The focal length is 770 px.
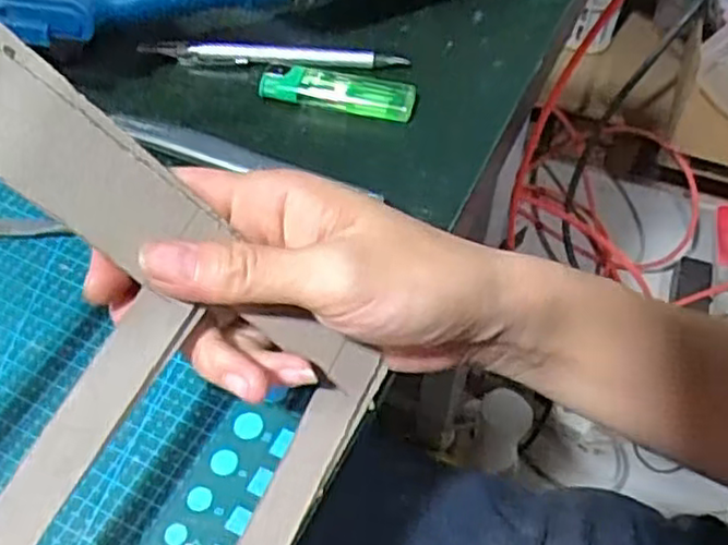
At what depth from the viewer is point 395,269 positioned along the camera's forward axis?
0.789ft

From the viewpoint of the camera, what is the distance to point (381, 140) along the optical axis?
0.381 meters

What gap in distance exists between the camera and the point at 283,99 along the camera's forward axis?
1.288 ft

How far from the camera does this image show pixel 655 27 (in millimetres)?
1310

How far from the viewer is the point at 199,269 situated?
23.7 cm

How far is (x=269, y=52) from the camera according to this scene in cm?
40.9

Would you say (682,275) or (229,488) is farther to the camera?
(682,275)

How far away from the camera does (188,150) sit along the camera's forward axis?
362 millimetres

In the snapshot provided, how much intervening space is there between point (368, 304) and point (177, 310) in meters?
0.060

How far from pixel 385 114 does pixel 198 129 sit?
93 mm

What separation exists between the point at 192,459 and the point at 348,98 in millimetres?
198

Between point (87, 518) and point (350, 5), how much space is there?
28.9 centimetres

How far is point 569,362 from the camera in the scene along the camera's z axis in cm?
29.3

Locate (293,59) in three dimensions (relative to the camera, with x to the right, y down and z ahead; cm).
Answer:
(-3.7, -11.3, 40.6)

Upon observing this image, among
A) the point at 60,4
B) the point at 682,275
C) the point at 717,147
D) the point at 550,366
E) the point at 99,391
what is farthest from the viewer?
the point at 682,275

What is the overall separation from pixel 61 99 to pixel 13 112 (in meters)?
0.015

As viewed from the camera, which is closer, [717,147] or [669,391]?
[669,391]

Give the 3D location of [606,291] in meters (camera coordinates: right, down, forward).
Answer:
(0.091, 0.007, 0.289)

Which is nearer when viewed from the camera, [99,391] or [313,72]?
[99,391]

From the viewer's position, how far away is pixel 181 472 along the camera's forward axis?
0.270m

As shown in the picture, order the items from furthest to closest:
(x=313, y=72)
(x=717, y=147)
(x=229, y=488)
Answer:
(x=717, y=147) → (x=313, y=72) → (x=229, y=488)

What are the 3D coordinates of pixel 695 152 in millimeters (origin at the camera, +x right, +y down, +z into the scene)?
(486, -177, 1128)

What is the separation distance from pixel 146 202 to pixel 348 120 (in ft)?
0.545
